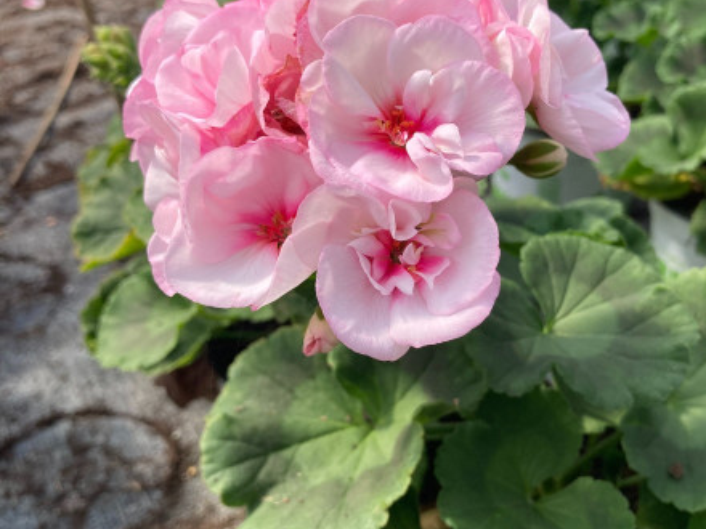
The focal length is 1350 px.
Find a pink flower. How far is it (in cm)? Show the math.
Position in the image: (408, 108)
Edges: (308, 96), (523, 122)
Size in pixels = sqrt((523 - 308)^2 + (122 - 96)^2) = 217 px
Physical size: about 4.6 cm
Distance from the camera = focal length * physical size / size in pixels = 1350 * 4.6 / 217 = 28.6 cm
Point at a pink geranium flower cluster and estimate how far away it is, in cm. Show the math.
Position in the image: (355, 125)
Edges: (148, 250), (557, 20)
Size in pixels = sqrt((557 - 148)^2 + (250 - 20)^2) = 469 px
Physical size: about 10.3 cm
Distance from the camera = focal length * physical size / size in pixels = 1350 * 10.3 / 469 = 29.6 cm
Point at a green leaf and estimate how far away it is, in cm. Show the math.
Position in the image: (586, 326)
Edges: (491, 313), (693, 339)
Size in pixels = sqrt((693 - 491)^2 + (339 - 313)^2) = 204 px
Physical size: about 5.4 cm
Distance from the camera = focal length * physical size / size in pixels = 1350 * 5.4 / 204 = 35.7 cm
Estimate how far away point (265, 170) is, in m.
0.295
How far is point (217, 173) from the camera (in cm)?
29.3
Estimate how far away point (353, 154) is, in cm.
28.7
